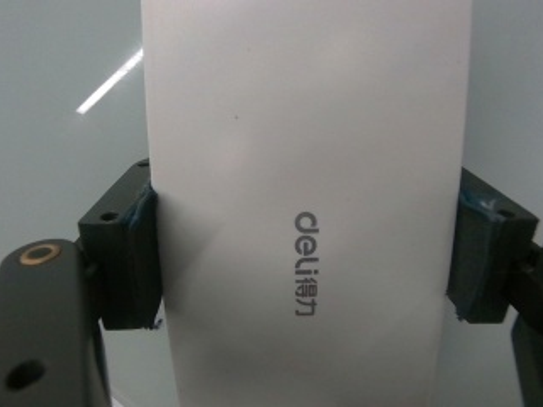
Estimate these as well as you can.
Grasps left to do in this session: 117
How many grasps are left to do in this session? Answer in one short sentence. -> There are 117 grasps left to do.
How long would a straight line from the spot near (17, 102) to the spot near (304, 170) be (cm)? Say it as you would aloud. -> Twenty-two centimetres
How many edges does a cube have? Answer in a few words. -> Twelve edges
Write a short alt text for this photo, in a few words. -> Pale branded object between dark gripper jaws
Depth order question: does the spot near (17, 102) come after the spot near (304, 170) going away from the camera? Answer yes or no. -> Yes
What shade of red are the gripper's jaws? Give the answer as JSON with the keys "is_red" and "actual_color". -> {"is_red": false, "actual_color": "black or very dark grey"}
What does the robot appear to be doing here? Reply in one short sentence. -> It seems to be gripping a pale, flat-faced object between its two jaws.
